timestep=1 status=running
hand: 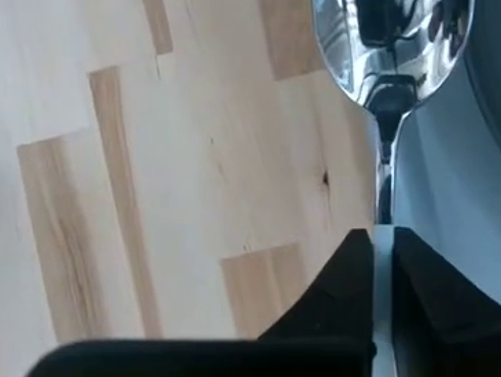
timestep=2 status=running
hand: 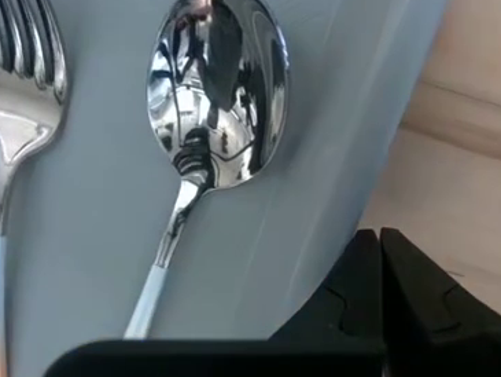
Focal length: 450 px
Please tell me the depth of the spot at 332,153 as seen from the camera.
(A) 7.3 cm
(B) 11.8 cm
B
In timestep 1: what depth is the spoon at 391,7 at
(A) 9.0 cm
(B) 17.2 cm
A
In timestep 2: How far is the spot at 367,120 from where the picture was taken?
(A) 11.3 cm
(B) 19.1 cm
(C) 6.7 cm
A
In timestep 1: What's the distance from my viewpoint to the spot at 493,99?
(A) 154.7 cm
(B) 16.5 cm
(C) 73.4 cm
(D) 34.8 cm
B
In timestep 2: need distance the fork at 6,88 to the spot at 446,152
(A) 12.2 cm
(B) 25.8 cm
A
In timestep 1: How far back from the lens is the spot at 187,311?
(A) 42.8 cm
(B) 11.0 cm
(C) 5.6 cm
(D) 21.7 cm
D
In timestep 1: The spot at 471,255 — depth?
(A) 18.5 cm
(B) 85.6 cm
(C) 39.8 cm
A
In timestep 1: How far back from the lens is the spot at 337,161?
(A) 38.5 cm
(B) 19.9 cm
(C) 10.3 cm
B
